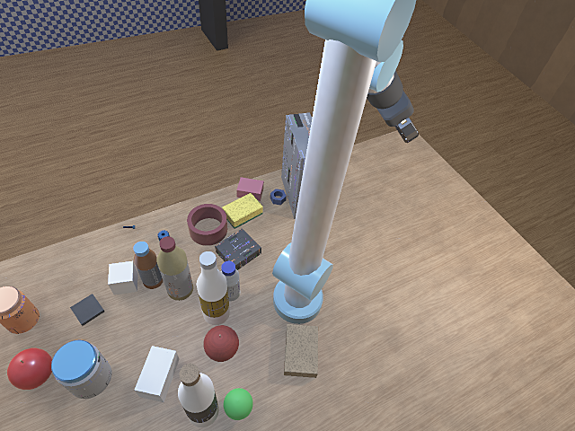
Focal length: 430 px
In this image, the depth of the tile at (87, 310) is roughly 937 mm.
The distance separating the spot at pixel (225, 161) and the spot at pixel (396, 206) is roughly 1537 mm.
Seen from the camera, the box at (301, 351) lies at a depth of 892 mm.
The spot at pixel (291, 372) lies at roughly 866 mm from the camera.
